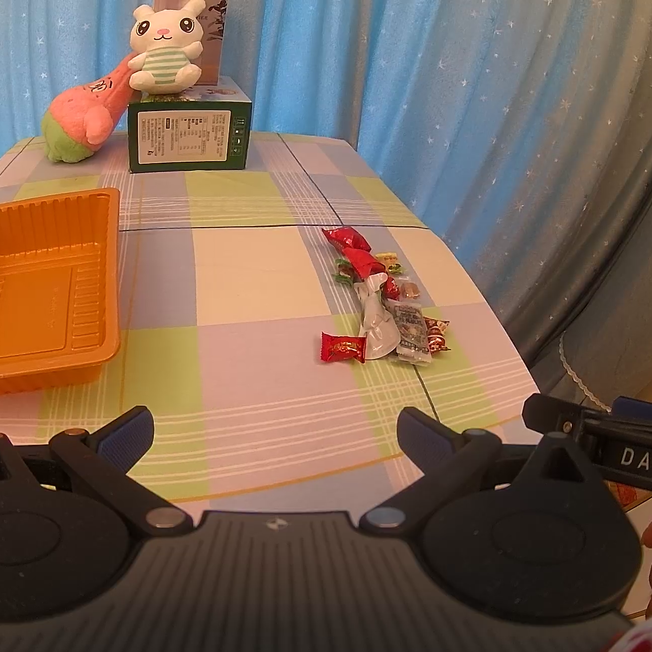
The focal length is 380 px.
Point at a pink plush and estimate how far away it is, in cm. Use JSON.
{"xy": [80, 119], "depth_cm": 52.1}
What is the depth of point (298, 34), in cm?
72.2
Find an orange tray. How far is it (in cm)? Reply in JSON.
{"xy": [21, 307], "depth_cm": 34.6}
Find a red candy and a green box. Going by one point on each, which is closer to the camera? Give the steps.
Red candy: pixel (337, 348), depth ≈ 36.3 cm
Green box: pixel (198, 128), depth ≈ 54.9 cm
Depths: 36.3 < 54.9
Answer: red candy
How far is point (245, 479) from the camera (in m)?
0.275
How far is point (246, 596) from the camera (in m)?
0.042
